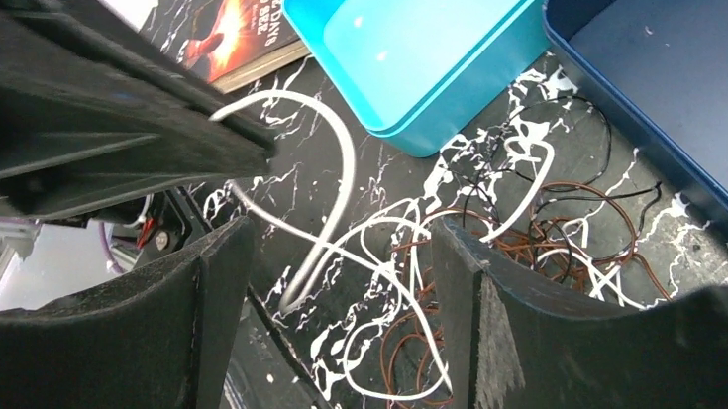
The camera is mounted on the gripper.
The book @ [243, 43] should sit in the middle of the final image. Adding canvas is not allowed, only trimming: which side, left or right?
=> right
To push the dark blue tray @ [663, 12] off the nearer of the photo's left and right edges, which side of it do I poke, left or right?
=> left
